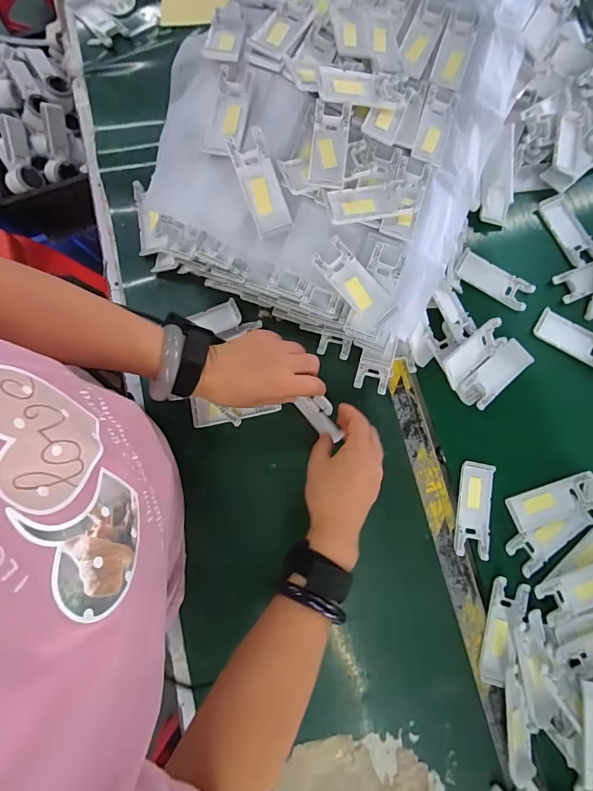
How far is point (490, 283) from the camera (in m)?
0.523
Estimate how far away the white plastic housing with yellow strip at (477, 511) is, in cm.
46.7
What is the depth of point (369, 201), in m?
0.428
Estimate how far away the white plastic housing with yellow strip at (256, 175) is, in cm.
42.4
